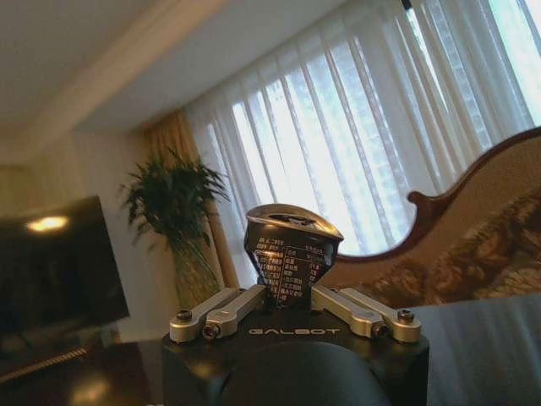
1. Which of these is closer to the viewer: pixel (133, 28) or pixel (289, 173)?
When pixel (133, 28) and pixel (289, 173) are compared by distance to the camera, the closer is pixel (133, 28).
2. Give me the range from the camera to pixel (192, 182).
From the lens, pixel (192, 182) is about 2.22 m away.
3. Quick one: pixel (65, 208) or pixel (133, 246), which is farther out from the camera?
Between pixel (133, 246) and pixel (65, 208), the greater distance from the camera belongs to pixel (133, 246).
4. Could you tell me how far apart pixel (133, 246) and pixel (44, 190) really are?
As the crow flies, pixel (133, 246) to pixel (44, 190) is 0.92 m.
